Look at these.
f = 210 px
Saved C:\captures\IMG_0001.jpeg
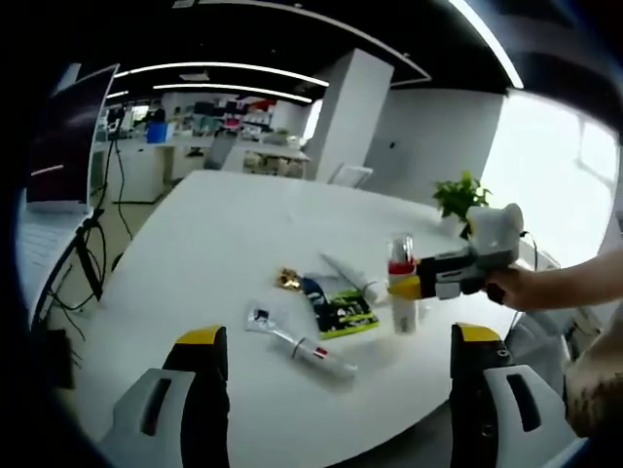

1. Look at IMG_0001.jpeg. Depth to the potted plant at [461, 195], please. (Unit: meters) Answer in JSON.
{"estimate_m": 0.930}
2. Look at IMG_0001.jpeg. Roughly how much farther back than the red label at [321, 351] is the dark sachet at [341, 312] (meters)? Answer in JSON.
{"estimate_m": 0.108}
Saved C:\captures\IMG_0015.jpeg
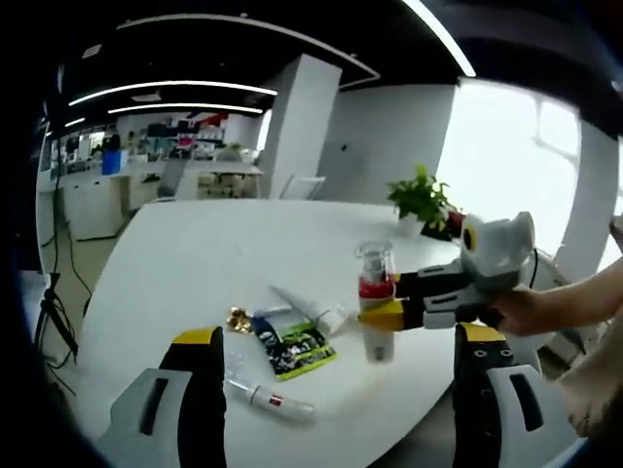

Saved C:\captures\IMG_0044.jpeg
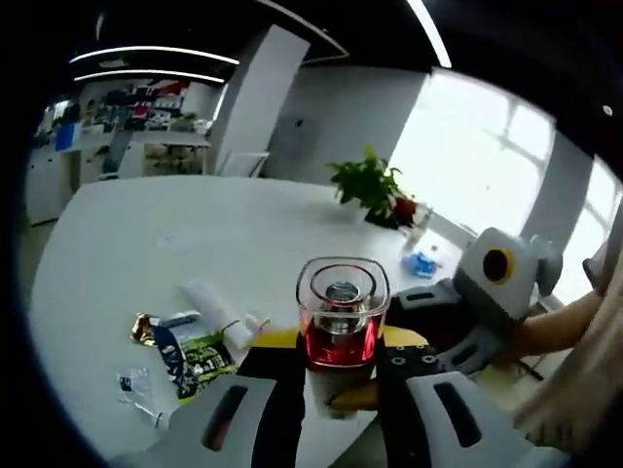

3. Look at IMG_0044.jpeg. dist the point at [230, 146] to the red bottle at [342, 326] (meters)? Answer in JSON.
{"estimate_m": 2.793}
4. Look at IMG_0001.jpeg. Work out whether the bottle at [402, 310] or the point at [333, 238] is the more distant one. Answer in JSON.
{"estimate": "point at [333, 238]"}
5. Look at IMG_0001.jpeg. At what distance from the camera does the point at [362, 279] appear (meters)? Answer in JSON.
{"estimate_m": 0.412}
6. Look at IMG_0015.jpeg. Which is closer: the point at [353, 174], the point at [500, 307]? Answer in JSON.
{"estimate": "point at [500, 307]"}
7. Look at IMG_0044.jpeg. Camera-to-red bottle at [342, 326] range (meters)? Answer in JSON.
{"estimate_m": 0.081}
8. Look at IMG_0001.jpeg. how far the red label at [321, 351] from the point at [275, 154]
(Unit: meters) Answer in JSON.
{"estimate_m": 2.380}
